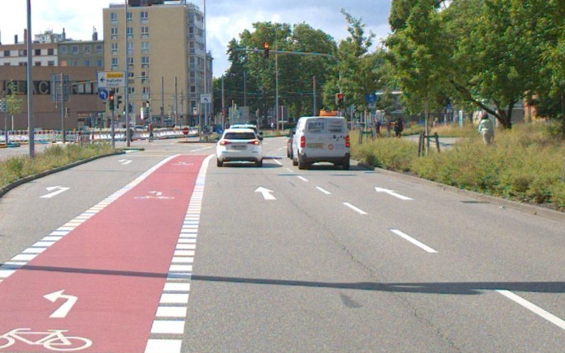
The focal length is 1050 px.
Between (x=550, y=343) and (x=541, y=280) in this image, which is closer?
(x=550, y=343)

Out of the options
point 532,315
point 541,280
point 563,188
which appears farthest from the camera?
point 563,188

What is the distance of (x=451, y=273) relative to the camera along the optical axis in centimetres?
1127

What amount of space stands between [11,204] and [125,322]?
507 inches

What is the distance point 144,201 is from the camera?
21.4 metres

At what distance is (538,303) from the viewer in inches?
373

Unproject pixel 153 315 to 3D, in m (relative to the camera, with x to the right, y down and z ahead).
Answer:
(-1.06, 1.09, 8.62)

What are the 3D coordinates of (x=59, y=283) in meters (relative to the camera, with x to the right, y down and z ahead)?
(-2.15, 0.99, 10.07)

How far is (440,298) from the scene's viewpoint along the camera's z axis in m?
9.68

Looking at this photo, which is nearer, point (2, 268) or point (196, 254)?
point (2, 268)

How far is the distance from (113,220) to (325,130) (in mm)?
22190

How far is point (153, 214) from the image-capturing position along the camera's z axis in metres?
18.5

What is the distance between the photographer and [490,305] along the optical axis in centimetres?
927

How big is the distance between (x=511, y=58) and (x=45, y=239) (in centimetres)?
3400

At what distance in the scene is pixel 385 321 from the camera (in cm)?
850

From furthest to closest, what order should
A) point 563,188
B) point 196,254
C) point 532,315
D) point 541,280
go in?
point 563,188, point 196,254, point 541,280, point 532,315

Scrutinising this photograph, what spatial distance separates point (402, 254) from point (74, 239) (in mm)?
4434

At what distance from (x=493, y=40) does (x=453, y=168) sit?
19.1m

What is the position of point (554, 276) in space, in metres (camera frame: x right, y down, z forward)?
(2.74, 0.96, 11.12)

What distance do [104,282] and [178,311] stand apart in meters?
1.80

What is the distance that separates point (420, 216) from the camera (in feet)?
60.6

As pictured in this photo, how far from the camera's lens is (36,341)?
7.36m
